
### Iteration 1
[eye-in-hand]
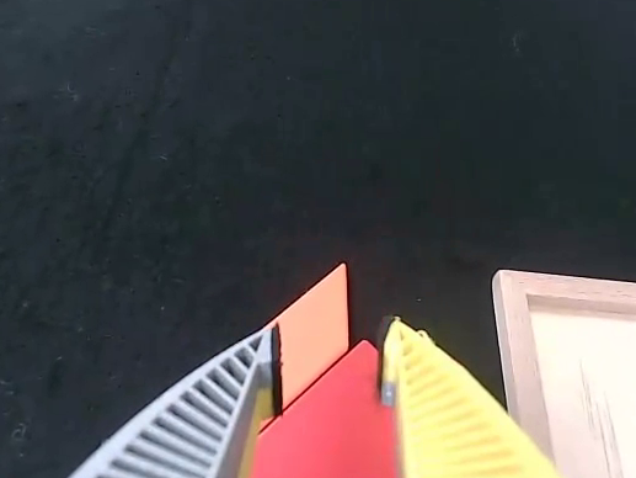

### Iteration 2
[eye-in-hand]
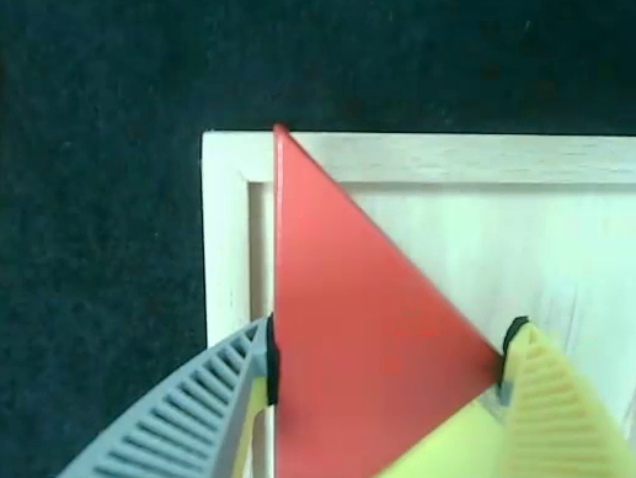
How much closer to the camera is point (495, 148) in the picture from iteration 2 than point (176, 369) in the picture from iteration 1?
65 mm
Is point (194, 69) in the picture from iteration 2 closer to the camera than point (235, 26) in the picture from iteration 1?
yes
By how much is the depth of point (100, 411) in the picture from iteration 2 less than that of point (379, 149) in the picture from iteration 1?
122 mm
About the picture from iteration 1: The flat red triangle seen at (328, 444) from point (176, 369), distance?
59 mm
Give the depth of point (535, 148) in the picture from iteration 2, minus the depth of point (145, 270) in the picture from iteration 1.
-84 mm
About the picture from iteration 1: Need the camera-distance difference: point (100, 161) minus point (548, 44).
-73 mm
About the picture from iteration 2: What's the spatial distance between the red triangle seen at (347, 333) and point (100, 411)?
67 mm
